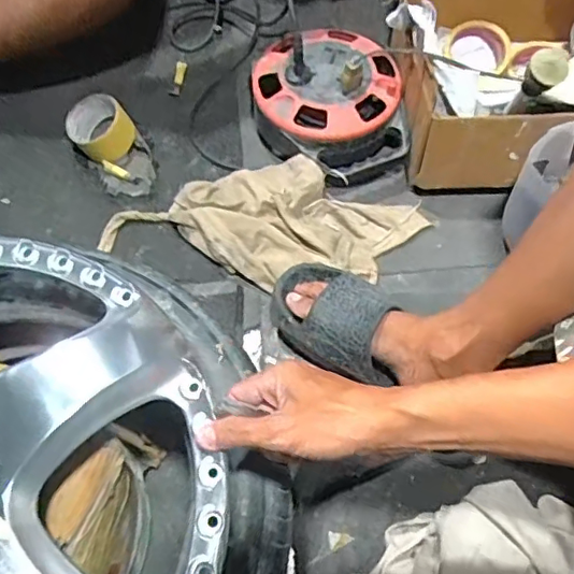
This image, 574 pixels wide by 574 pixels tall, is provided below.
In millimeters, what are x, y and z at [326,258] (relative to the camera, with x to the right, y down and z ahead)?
(50, -37, 774)

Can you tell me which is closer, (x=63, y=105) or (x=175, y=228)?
(x=175, y=228)

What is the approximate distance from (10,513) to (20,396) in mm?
79

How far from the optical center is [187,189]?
0.811m

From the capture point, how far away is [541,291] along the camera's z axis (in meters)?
0.515

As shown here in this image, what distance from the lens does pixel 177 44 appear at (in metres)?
0.993

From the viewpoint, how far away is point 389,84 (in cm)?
82.5

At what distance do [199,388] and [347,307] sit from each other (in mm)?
248

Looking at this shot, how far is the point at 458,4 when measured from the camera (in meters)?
0.918

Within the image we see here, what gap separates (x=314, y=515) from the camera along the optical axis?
649 millimetres

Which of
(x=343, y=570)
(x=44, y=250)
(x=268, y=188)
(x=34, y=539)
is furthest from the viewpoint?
(x=268, y=188)

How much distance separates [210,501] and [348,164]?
52.1 cm

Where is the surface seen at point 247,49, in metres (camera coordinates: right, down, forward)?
(-0.064, -0.385, 0.982)

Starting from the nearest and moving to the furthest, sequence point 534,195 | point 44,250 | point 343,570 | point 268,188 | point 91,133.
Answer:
point 44,250
point 343,570
point 534,195
point 268,188
point 91,133

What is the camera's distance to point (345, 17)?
3.306 feet

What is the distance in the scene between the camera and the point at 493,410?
0.372 m

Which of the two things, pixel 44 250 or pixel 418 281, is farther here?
pixel 418 281

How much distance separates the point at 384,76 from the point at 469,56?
0.548ft

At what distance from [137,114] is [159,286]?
1.381 feet

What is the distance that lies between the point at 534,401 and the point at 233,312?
456 mm

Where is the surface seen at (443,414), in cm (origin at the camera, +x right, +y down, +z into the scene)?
(9.9, 8.1, 38.2)

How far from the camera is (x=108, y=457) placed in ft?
1.561

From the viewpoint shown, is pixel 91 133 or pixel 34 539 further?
pixel 91 133
